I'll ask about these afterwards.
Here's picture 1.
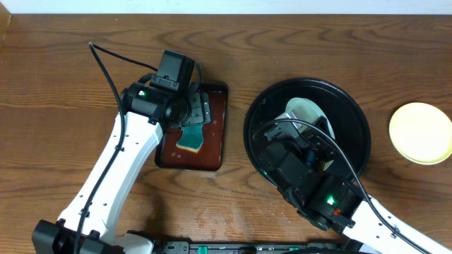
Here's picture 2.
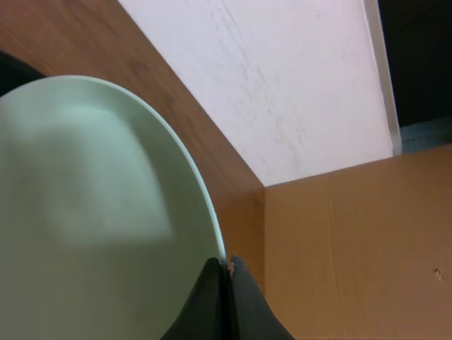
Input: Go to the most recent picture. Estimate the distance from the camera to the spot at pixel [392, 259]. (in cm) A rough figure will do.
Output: Close to 68 cm.
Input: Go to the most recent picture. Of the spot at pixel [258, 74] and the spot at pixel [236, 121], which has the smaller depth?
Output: It's the spot at pixel [258, 74].
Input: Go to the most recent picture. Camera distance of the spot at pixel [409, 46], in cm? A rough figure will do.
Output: Estimated at 58 cm.
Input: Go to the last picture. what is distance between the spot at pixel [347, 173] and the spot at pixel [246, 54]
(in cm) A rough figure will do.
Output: Best guess: 45 cm.
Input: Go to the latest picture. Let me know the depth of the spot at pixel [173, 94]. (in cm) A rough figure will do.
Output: 61 cm, roughly.
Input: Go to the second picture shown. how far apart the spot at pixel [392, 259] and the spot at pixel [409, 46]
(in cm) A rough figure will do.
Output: Close to 44 cm.
